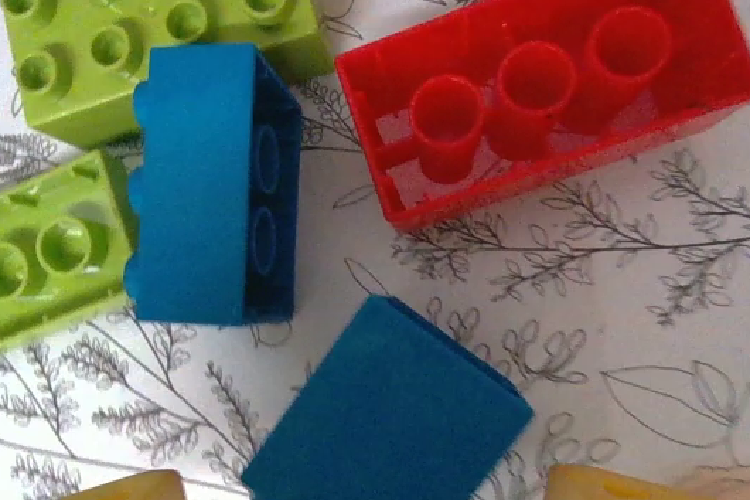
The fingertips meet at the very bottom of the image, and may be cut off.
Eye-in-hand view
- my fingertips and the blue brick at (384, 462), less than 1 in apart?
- yes
